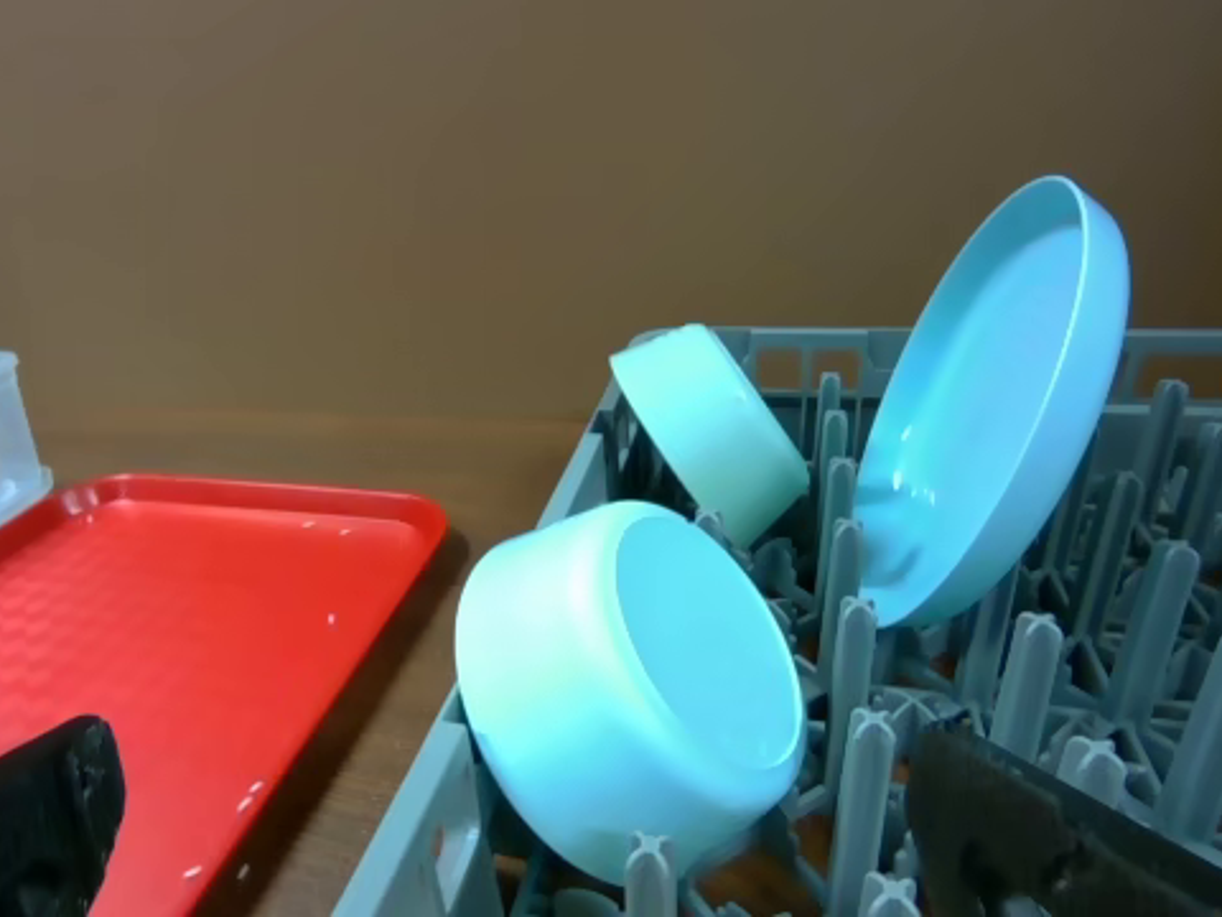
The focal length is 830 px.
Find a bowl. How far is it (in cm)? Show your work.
Pixel: (637, 673)
Endpoints: (560, 522), (702, 863)
Size in the image = √((702 - 560)² + (863 - 522)²) = 369 px
Actual size ≈ 10.0 cm
Distance from the camera = focal length · actual size / size in the image = 830 · 10.0 / 369 = 22.5 cm
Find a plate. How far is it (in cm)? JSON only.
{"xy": [994, 393], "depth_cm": 35.7}
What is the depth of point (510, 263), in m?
0.62
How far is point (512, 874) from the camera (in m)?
0.28
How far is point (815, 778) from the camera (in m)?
0.31
